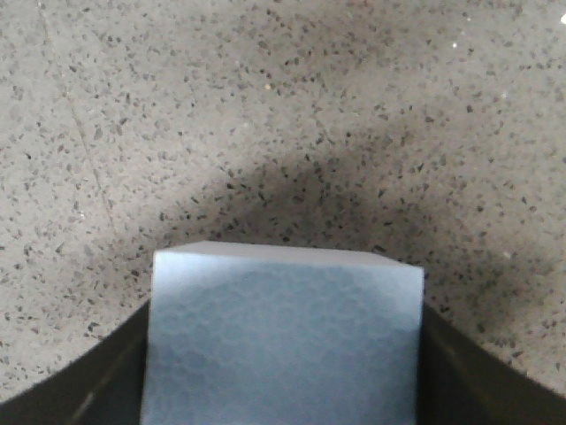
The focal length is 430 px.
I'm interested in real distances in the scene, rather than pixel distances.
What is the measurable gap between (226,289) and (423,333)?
0.04 meters

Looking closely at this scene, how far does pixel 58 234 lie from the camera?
0.16 m

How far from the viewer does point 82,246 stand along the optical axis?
155 mm

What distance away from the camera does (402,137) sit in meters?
0.16

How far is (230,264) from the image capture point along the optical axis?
93mm

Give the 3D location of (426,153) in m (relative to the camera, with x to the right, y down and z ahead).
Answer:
(0.052, -0.017, 0.157)

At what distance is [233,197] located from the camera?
0.512 ft

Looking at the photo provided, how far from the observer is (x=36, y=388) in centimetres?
7.2

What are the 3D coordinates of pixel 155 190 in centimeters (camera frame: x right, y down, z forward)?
(-4.5, -0.4, 15.6)

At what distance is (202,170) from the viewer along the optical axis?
15.7cm

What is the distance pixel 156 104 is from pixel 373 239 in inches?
3.63

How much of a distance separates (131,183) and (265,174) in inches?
1.90

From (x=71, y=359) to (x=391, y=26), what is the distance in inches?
6.45

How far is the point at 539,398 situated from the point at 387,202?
0.09 meters

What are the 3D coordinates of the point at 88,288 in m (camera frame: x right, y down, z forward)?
(-0.067, 0.030, 0.154)

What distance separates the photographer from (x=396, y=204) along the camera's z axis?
0.15 m

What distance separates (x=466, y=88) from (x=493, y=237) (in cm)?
5.4

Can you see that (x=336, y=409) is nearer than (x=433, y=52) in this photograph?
Yes

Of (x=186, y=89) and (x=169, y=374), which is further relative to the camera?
(x=186, y=89)

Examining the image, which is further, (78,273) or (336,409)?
(78,273)

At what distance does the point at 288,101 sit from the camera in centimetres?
15.8
